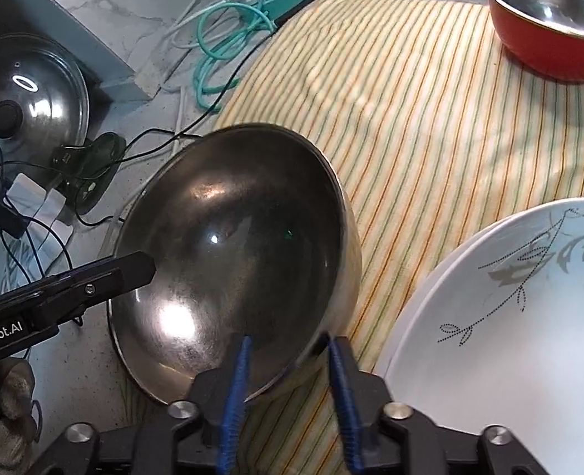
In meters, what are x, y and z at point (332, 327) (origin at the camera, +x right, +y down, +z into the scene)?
(0.014, 0.032, 0.119)

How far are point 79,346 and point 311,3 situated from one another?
48.2cm

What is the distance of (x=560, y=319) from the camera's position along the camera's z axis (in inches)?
4.57

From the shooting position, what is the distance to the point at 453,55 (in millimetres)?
223

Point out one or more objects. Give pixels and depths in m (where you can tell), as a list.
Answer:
- white leaf-pattern plate [561, 351]: 0.116 m
- large steel bowl [238, 251]: 0.189 m
- pot lid [5, 111]

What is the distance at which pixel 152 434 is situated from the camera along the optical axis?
0.214ft

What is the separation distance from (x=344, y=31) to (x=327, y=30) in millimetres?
18

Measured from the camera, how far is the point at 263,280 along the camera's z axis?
0.570 ft

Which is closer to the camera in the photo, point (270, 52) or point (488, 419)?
point (488, 419)

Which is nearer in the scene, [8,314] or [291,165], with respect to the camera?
[8,314]

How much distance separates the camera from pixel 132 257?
166 millimetres

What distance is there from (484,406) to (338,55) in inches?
11.23

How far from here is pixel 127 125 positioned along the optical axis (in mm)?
470

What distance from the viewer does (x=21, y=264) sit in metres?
0.408

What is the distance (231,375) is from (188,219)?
127mm

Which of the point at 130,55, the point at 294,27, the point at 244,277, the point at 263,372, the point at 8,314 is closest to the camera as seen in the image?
the point at 8,314

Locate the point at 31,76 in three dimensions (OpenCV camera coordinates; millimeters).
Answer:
(-442, -287, 414)

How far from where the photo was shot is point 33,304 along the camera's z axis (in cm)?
10.7
